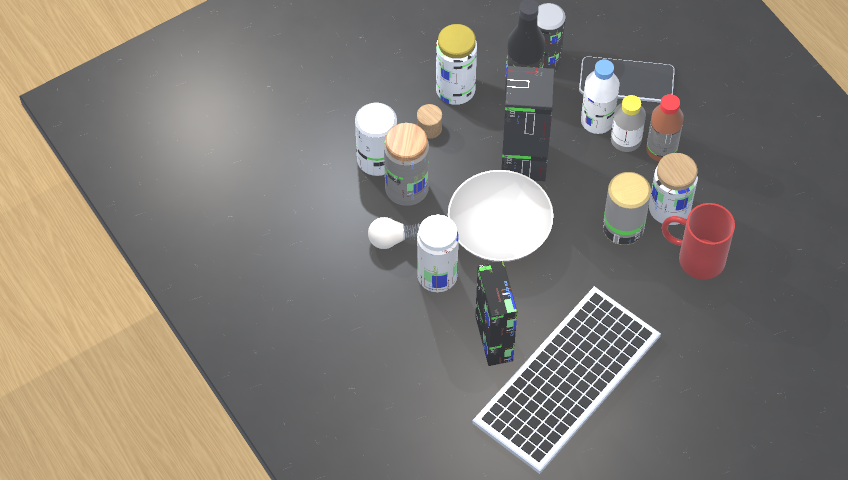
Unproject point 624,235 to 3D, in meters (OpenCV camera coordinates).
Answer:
(0.315, -0.007, 3.286)

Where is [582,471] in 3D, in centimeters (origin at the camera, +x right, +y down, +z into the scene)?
(23.7, 34.6, 312.2)

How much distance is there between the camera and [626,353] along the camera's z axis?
3203 mm

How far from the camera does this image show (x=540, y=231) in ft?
10.846

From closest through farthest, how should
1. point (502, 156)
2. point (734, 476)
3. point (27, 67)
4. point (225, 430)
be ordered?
point (734, 476) → point (502, 156) → point (225, 430) → point (27, 67)

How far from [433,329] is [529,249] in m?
0.201

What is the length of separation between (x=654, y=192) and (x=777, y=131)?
0.279 m

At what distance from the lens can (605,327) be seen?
322.4cm

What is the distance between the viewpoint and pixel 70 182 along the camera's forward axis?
420.1cm

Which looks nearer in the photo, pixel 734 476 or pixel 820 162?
pixel 734 476

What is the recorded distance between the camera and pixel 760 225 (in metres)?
3.335

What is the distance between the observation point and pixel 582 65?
11.417ft

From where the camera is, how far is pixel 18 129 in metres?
4.264

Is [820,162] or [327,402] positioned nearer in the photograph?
[327,402]

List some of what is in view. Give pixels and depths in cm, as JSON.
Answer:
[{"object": "jar", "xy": [673, 187], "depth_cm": 323.5}, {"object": "phone", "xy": [635, 78], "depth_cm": 346.7}]

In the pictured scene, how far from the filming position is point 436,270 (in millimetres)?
3207

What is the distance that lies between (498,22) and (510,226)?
15.84 inches

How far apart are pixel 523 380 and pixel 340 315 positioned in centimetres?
30.7
